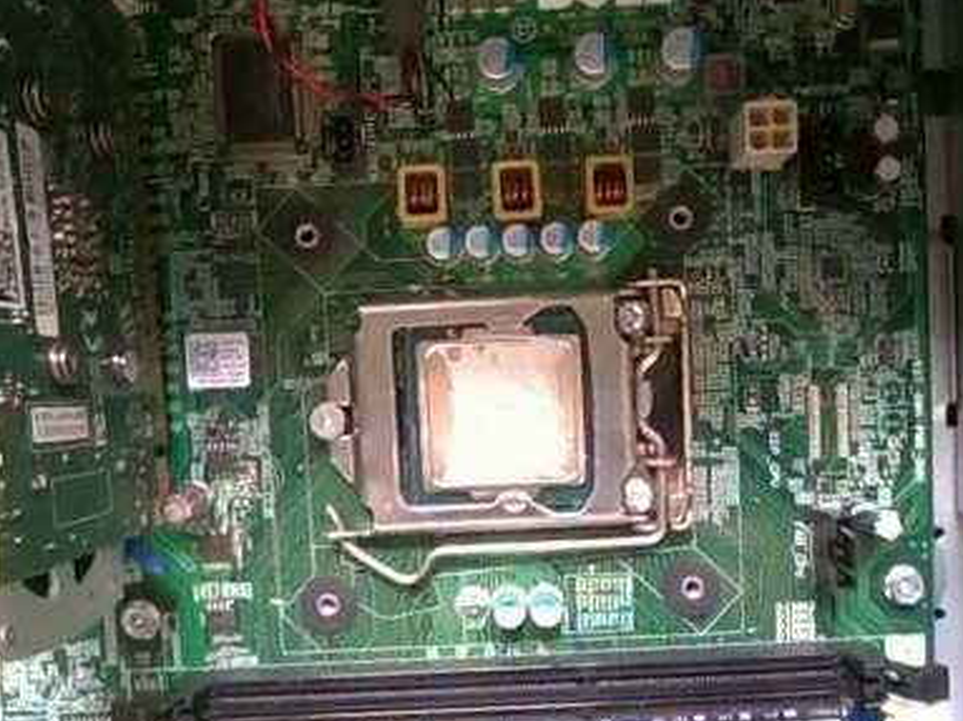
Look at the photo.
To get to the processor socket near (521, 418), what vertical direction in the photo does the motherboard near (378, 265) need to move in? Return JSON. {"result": "down"}
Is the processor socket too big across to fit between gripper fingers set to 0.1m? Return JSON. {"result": false}
